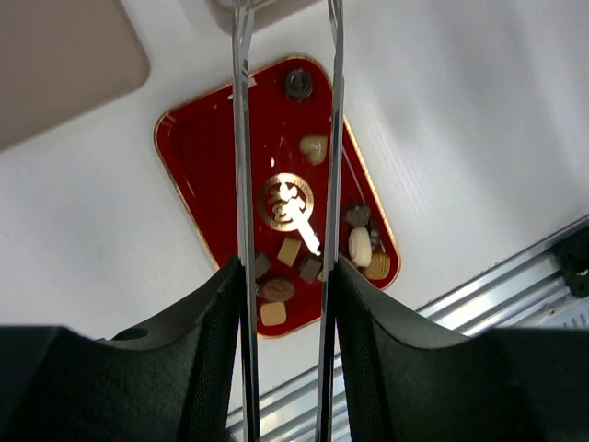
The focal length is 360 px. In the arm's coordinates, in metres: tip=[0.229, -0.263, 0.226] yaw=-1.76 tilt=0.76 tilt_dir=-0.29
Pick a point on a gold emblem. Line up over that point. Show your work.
Gold emblem: at (285, 198)
Going straight down, the gripper lands at: (268, 215)
Offset right in the picture ≈ 0.017 m
Offset up in the picture ≈ 0.017 m
Picture right, in the arm's axes = (cos(yaw), sin(yaw)) = (cos(-1.76), sin(-1.76)) = (-0.188, -0.982)
Picture up, in the arm's axes = (-sin(yaw), cos(yaw)) = (0.982, -0.188)
Move = offset right × picture right + offset up × picture up = 0.017 × (-0.188, -0.982) + 0.017 × (0.982, -0.188) = (0.013, -0.020) m
New position = tip + move = (0.229, -0.263) + (0.013, -0.020) = (0.242, -0.283) m
Length of the move = √(0.013² + (-0.020)²) = 0.024 m
Lined up already (within 0.02 m)? 0.024 ≥ 0.02, so no
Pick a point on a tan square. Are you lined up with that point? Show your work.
Tan square: at (291, 246)
Going straight down, the gripper lands at: (268, 215)
Offset right in the picture ≈ 0.022 m
Offset up in the picture ≈ -0.028 m
Picture right, in the arm's axes = (cos(yaw), sin(yaw)) = (cos(-1.76), sin(-1.76)) = (-0.188, -0.982)
Picture up, in the arm's axes = (-sin(yaw), cos(yaw)) = (0.982, -0.188)
Move = offset right × picture right + offset up × picture up = 0.022 × (-0.188, -0.982) + (-0.028) × (0.982, -0.188) = (-0.032, -0.016) m
New position = tip + move = (0.229, -0.263) + (-0.032, -0.016) = (0.197, -0.279) m
Length of the move = √((-0.032)² + (-0.016)²) = 0.036 m
Lined up (within 0.02 m)? 0.036 ≥ 0.02, so no
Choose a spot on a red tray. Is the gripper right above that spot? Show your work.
Red tray: at (195, 145)
Going straight down, the gripper lands at: (268, 215)
Offset right in the picture ≈ -0.068 m
Offset up in the picture ≈ 0.067 m
Picture right, in the arm's axes = (cos(yaw), sin(yaw)) = (cos(-1.76), sin(-1.76)) = (-0.188, -0.982)
Picture up, in the arm's axes = (-sin(yaw), cos(yaw)) = (0.982, -0.188)
Move = offset right × picture right + offset up × picture up = -0.068 × (-0.188, -0.982) + 0.067 × (0.982, -0.188) = (0.079, 0.054) m
New position = tip + move = (0.229, -0.263) + (0.079, 0.054) = (0.308, -0.209) m
Length of the move = √(0.079² + 0.054²) = 0.096 m
Lined up (within 0.02 m)? 0.096 ≥ 0.02, so no
